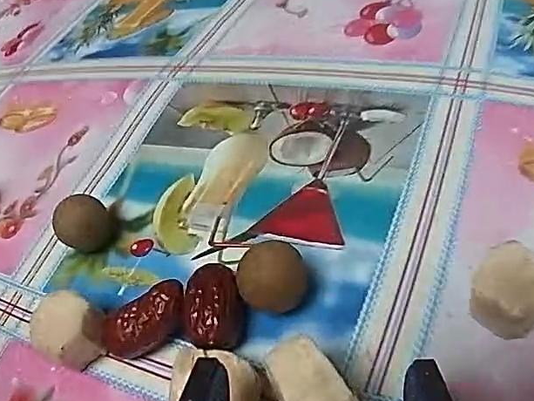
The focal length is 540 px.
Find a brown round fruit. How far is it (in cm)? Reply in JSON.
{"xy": [271, 278], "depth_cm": 15.4}
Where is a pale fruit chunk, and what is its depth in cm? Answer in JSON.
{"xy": [513, 287], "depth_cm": 14.2}
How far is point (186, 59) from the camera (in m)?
0.273
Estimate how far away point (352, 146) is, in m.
0.206
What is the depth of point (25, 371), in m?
0.168
